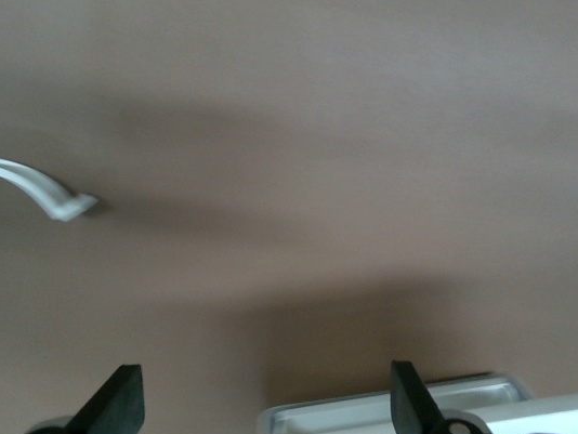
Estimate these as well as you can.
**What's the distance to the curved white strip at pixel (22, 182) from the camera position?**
0.354 m

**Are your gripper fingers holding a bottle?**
No, there is no bottle between your gripper fingers.

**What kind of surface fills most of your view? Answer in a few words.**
A plain brownish-beige surface

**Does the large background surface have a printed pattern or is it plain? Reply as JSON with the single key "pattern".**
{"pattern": "plain"}

